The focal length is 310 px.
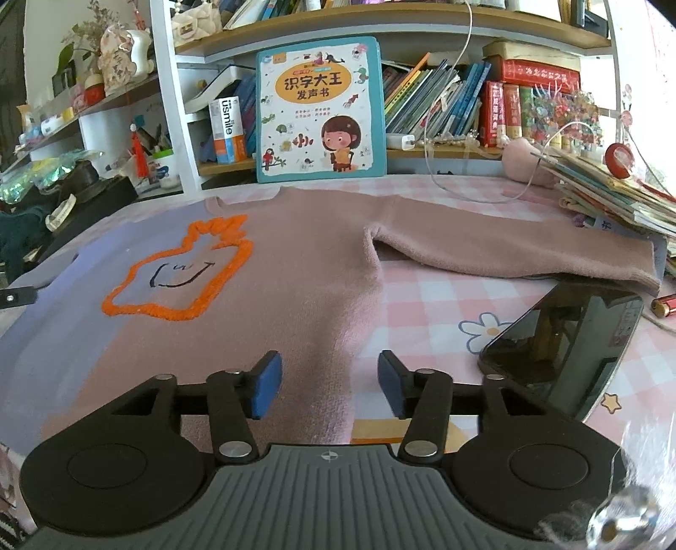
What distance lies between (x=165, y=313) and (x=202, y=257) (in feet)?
0.310

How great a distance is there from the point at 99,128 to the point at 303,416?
1.038 metres

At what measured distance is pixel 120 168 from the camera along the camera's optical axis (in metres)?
0.722

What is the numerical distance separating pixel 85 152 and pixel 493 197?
0.938 metres

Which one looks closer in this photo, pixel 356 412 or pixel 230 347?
pixel 356 412

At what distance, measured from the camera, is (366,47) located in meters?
0.462

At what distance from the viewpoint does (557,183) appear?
1.170 feet

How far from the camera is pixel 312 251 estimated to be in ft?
0.916

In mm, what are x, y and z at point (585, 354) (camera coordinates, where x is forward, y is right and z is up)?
(141, 159, -45)

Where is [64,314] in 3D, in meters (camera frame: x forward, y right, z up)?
(0.237, -0.266, -0.034)

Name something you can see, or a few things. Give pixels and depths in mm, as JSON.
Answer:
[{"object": "worktop", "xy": [439, 305], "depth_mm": 211}, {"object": "sweater", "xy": [295, 271], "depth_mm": 255}]

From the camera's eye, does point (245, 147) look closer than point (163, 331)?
No

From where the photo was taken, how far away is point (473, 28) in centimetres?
42.5

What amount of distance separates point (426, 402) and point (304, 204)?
13.08 inches

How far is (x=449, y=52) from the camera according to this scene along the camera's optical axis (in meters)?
0.490

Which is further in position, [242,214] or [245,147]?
[245,147]

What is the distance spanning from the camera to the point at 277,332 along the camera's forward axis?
0.197m

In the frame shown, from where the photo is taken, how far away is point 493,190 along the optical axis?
1.370 feet
